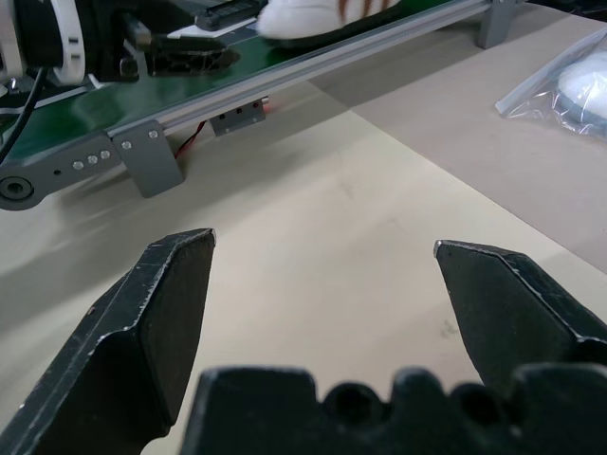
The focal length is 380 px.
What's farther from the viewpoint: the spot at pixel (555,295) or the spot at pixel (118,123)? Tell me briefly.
Looks like the spot at pixel (118,123).
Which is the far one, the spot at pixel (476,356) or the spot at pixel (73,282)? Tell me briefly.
It would be the spot at pixel (73,282).
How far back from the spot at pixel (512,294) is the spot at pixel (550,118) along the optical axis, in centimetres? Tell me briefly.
The spot at pixel (550,118) is 26.8 cm farther back.
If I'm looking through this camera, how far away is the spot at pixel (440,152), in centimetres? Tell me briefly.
Approximately 34.1 cm.
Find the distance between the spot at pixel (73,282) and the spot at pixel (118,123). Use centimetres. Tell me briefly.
About 13.6 cm apart.
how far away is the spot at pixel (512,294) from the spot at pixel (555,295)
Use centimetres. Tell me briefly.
Looks like 0.7 cm.
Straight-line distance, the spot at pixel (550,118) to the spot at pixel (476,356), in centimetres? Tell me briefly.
Around 34.4 cm, point to point.
